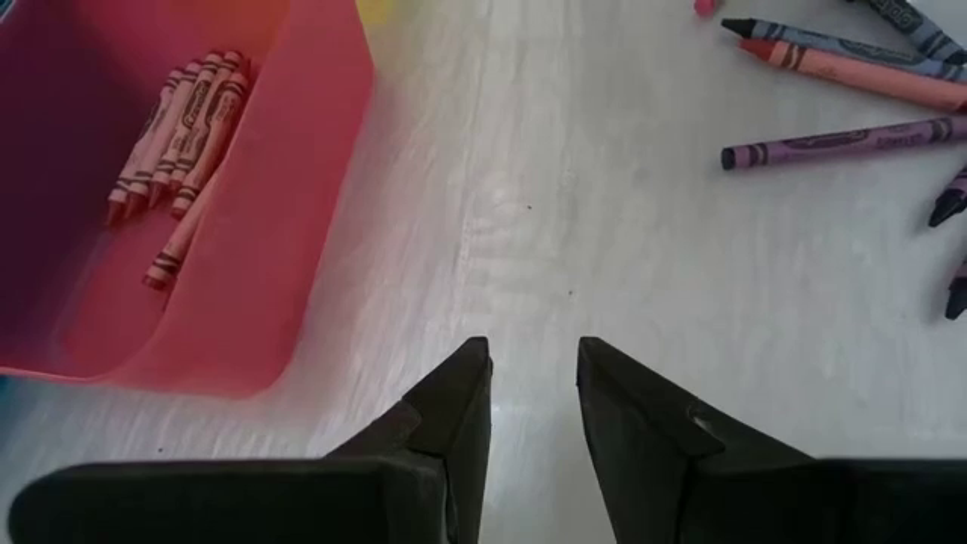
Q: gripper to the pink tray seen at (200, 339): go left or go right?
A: Left.
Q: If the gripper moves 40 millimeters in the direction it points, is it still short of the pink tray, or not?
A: No.
